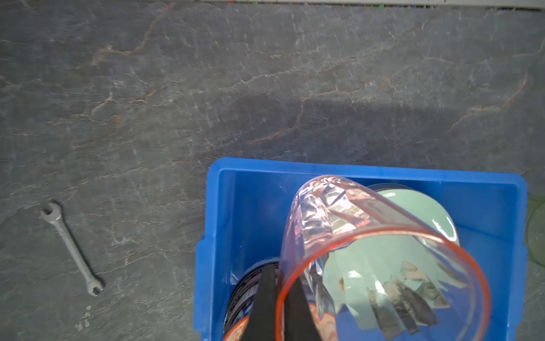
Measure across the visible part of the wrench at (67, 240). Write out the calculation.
True span ~ 12.4 cm
Edge pixels: (50, 211), (99, 291)
Span in pixels = sqrt((99 - 50)**2 + (291 - 211)**2) = 94 px
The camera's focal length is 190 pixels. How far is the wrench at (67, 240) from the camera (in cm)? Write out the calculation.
Distance = focal length * true span / span in pixels = 190 * 12.4 / 94 = 25.1 cm
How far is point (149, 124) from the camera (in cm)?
27.7
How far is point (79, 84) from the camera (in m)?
0.268
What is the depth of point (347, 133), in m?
0.303
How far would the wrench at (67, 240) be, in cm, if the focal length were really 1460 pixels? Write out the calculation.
Distance = focal length * true span / span in pixels = 1460 * 12.4 / 94 = 192.6 cm
